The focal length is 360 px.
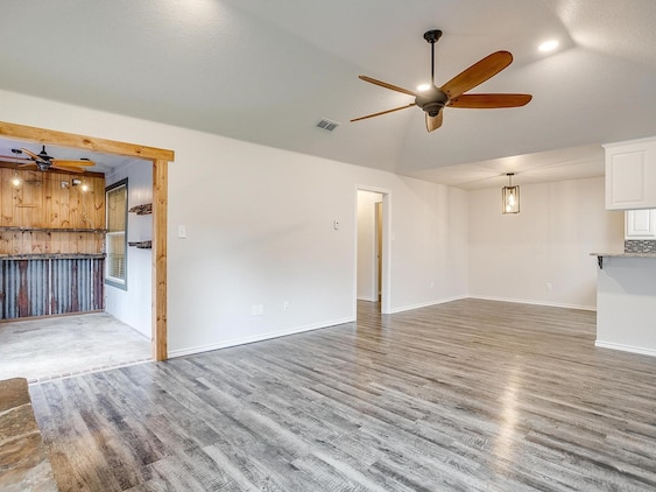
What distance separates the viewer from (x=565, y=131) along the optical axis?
4602mm

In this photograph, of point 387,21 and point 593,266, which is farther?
point 593,266

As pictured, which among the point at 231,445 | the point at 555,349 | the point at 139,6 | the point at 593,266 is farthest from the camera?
the point at 593,266

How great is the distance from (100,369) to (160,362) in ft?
1.82

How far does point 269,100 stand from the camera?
4.04 meters

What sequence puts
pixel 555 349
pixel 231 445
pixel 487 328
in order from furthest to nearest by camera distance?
pixel 487 328, pixel 555 349, pixel 231 445

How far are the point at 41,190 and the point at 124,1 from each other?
5.05 metres

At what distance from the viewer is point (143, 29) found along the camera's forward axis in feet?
9.37

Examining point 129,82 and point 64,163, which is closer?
point 129,82

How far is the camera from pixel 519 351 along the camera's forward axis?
442 centimetres

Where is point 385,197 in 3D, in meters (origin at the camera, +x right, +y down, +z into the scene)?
(1.02, -0.88, 6.68)

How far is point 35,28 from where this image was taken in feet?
8.58

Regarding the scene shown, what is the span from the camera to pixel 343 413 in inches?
108

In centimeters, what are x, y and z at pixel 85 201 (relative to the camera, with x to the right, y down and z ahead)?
(-453, -84, 661)

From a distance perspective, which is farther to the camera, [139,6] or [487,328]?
[487,328]

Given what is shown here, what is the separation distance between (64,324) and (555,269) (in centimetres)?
912

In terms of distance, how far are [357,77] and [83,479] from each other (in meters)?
4.05

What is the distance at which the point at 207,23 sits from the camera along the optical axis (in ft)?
9.79

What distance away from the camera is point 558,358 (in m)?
4.18

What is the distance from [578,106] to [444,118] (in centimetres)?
146

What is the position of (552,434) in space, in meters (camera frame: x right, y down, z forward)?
(1.49, 1.26, 2.50)

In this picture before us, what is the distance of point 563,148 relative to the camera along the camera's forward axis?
490cm

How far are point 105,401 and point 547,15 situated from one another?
485 centimetres
